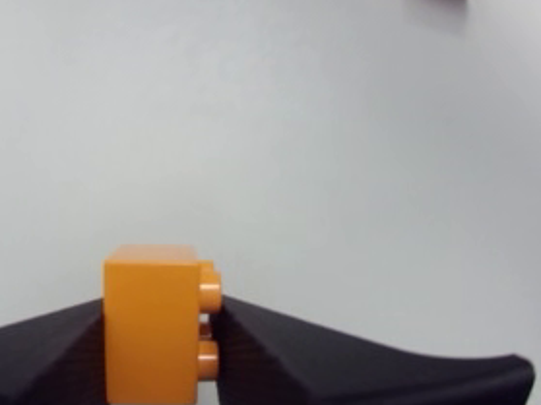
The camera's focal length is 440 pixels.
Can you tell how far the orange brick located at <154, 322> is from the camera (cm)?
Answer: About 9.5 cm.
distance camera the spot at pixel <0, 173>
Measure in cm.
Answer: About 14.2 cm from the camera.
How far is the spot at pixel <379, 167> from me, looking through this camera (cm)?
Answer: Close to 16.9 cm.
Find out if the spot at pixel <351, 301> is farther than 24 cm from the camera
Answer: No.
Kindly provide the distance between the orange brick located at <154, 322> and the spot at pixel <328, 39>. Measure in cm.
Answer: About 12.8 cm.
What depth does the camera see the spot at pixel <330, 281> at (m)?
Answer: Around 0.164 m.
